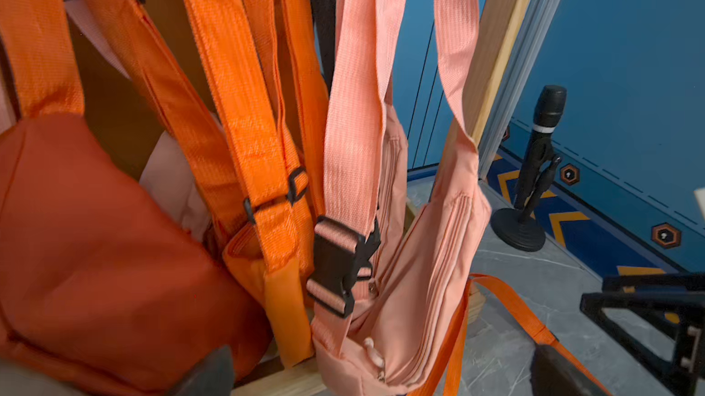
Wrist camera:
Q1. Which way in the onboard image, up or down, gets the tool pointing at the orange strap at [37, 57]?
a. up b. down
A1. a

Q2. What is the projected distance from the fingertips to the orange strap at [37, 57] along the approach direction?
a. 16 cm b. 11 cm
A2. b

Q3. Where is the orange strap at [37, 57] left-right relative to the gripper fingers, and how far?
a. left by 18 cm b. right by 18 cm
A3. a

